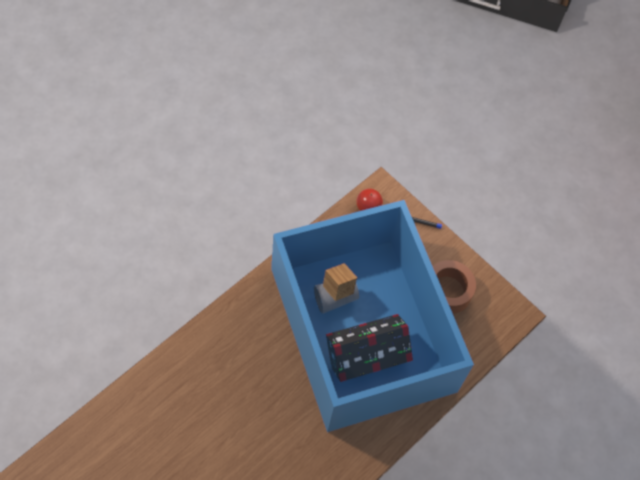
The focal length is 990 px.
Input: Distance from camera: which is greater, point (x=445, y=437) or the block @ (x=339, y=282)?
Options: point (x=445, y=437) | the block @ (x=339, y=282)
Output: point (x=445, y=437)
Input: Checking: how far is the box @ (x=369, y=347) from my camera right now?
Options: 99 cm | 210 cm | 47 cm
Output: 210 cm
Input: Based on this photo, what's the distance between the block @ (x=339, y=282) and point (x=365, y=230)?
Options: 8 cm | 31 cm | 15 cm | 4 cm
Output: 15 cm
